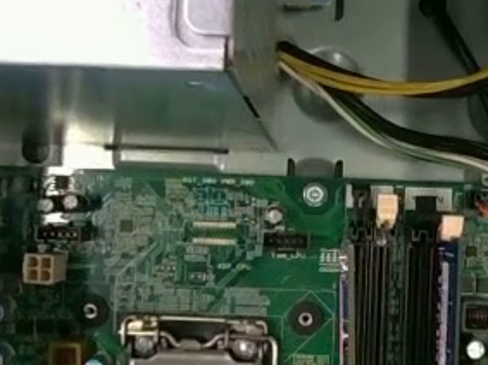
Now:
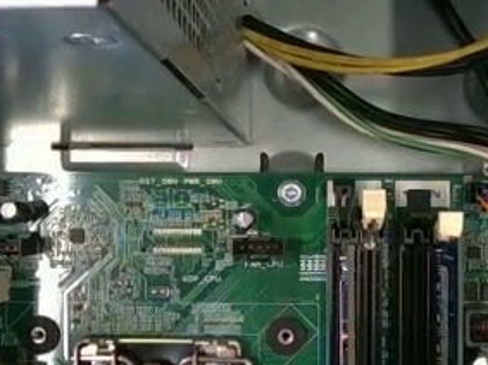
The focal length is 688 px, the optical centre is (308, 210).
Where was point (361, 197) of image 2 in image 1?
[375, 200]
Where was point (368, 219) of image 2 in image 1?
[381, 220]
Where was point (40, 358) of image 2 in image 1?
[91, 331]
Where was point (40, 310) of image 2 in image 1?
[92, 289]
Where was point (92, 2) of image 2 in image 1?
[219, 68]
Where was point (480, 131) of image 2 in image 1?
[480, 147]
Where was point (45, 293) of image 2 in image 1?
[97, 274]
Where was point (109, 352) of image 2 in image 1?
[152, 327]
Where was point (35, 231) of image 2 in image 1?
[90, 220]
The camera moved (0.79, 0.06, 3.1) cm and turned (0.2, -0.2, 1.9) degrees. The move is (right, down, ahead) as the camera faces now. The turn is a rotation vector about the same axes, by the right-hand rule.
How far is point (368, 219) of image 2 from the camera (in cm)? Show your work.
Same point in image 1: (381, 220)
Lens distortion: small
Corrected for the turn = (381, 220) rotated by (-0.2, 0.2, -1.9) degrees = (384, 220)
Disparity in x = 384 - 368 = 16 px
Pixels from centre = 384 - 308 = 76 px
Depth = (focal length * move right - pixels from centre * move ahead) / disparity = (688 * 0.79 - 76 * 3.1) / 16 = (543.52 - 235.6) / 16 = 307.92 / 16 = 19.2 cm
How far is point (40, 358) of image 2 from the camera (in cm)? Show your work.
Same point in image 1: (91, 331)
Lens distortion: small
Corrected for the turn = (91, 331) rotated by (-0.2, 0.2, -1.9) degrees = (98, 340)
Disparity in x = 98 - 40 = 58 px
Pixels from centre = 98 - 308 = -210 px
Depth = (focal length * move right - pixels from centre * move ahead) / disparity = (688 * 0.79 - (-210) * 3.1) / 58 = (543.52 - (-651)) / 58 = 1194.52 / 58 = 20.6 cm
